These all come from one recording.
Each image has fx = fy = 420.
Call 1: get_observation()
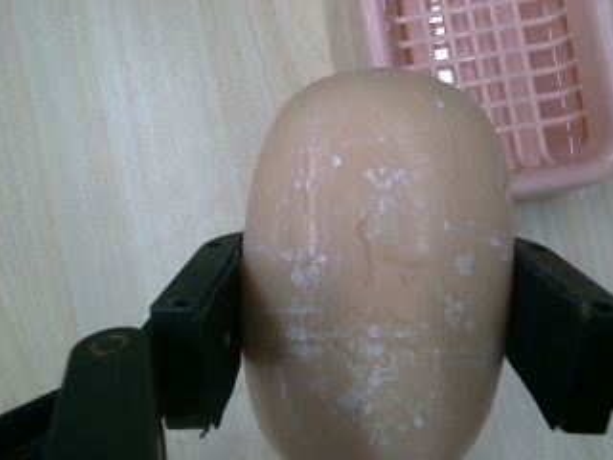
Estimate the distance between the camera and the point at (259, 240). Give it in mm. Close to 74 mm.
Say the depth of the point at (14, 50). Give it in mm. It's 191 mm away.
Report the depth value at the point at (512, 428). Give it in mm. Around 161 mm.
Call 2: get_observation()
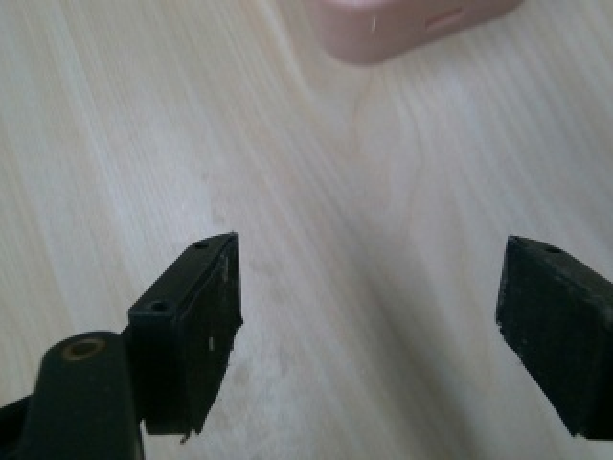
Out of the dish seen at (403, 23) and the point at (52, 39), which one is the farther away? That would be the point at (52, 39).
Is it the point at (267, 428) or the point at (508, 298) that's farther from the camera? The more distant is the point at (267, 428).
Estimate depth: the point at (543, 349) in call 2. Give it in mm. About 75 mm from the camera.
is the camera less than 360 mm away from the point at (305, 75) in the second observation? yep
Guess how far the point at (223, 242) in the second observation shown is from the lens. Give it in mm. It's about 87 mm away.
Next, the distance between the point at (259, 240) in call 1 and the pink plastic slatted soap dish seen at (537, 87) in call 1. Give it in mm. Around 134 mm, point to point.
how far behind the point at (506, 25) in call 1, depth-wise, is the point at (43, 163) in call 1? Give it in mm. My estimate is 34 mm.
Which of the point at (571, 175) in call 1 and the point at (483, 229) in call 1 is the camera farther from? I'd go with the point at (571, 175) in call 1.
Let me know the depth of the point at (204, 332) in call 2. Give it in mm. Maybe 72 mm.
